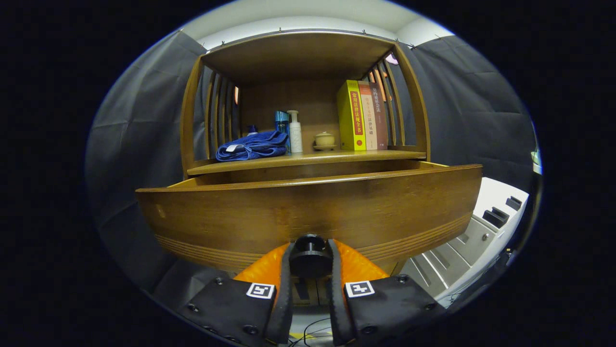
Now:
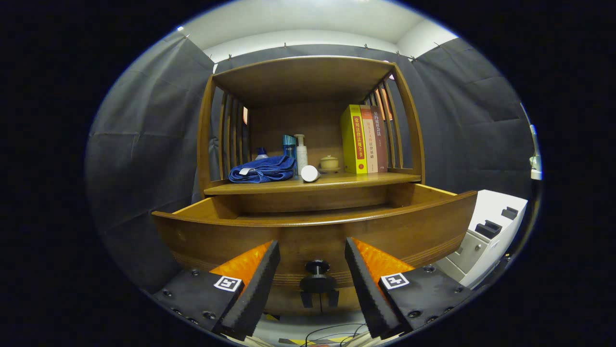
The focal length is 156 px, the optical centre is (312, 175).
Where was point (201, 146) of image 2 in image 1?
[187, 121]
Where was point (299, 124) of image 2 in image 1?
[292, 102]
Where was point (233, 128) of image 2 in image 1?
[222, 107]
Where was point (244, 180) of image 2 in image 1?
[231, 158]
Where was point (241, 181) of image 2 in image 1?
[229, 159]
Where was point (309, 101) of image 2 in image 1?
[304, 79]
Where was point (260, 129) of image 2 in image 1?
[251, 108]
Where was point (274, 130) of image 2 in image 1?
[266, 108]
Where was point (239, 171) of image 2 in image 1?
[226, 148]
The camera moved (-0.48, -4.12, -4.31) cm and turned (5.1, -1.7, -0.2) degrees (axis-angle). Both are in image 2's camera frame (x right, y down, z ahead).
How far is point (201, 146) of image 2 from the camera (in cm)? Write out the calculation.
Match in image 1: (187, 121)
Lens distortion: too large to triangulate
Estimated depth ≈ 32.3 cm
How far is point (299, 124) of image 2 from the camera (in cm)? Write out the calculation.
Match in image 1: (292, 102)
Lens distortion: too large to triangulate
Estimated depth ≈ 68.0 cm
